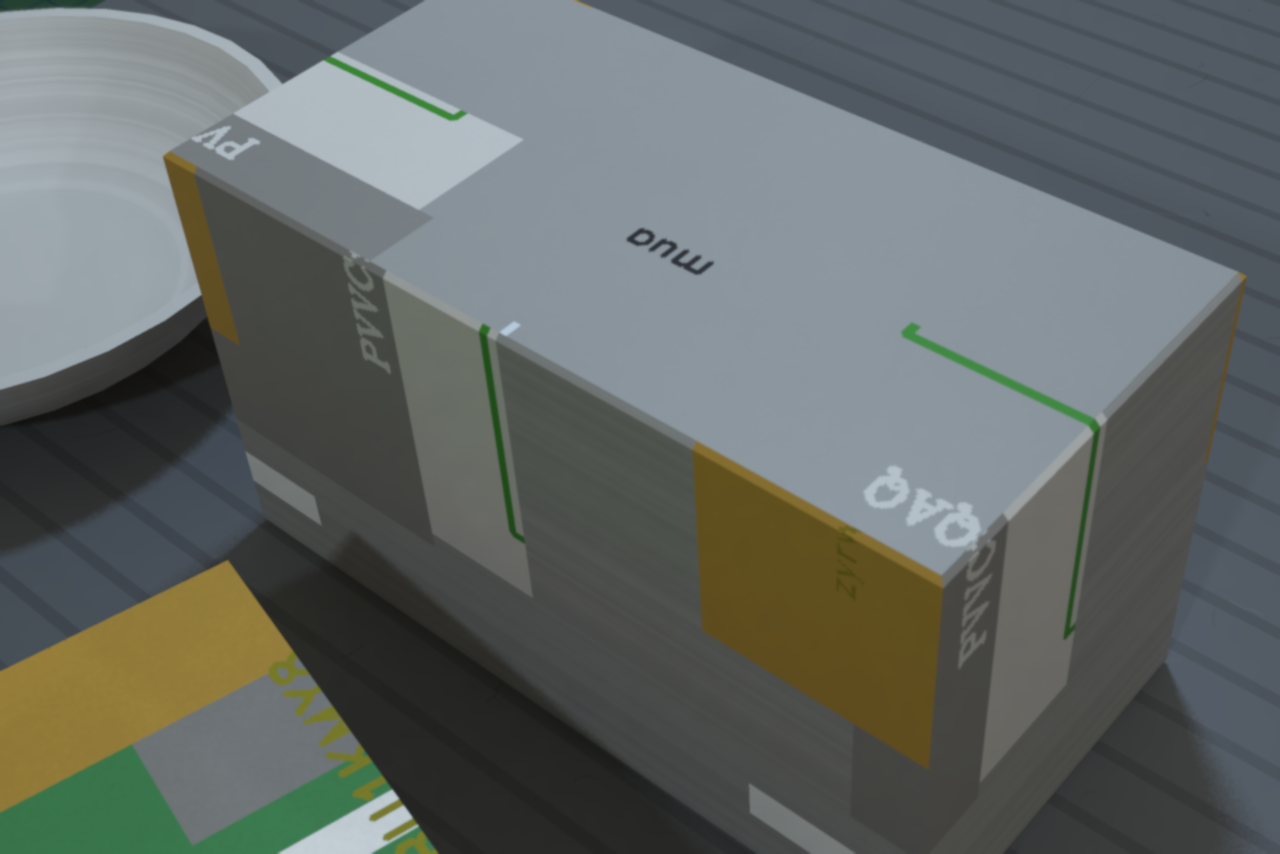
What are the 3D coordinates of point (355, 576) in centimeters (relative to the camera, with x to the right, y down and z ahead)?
(-4.6, 2.4, 29.9)

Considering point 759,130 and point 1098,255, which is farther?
point 759,130

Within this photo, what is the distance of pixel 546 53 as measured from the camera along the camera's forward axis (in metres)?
0.274

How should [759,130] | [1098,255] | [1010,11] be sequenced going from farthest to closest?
[1010,11]
[759,130]
[1098,255]

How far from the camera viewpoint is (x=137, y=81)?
1.242 feet

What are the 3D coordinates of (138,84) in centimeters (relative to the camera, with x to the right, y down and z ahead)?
(-10.2, -7.0, 37.8)

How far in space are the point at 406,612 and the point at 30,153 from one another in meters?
0.151

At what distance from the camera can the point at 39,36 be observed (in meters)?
0.381

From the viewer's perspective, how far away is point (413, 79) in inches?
10.67

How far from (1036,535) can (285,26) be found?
10.78 inches

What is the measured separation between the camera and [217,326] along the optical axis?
0.923ft

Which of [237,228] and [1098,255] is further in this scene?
[237,228]

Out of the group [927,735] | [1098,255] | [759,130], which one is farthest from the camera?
[759,130]

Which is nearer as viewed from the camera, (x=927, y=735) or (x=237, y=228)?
(x=927, y=735)

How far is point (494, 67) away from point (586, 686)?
9.1 centimetres

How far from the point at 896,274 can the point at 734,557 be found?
4.2 centimetres

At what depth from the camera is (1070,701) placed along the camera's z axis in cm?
24.9

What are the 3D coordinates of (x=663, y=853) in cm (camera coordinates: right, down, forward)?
(0.3, 5.9, 26.0)

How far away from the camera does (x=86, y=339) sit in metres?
0.343

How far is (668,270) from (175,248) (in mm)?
159

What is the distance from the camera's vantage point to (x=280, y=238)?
251 millimetres

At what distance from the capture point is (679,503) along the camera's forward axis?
0.220m

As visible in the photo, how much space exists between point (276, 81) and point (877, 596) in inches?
7.85
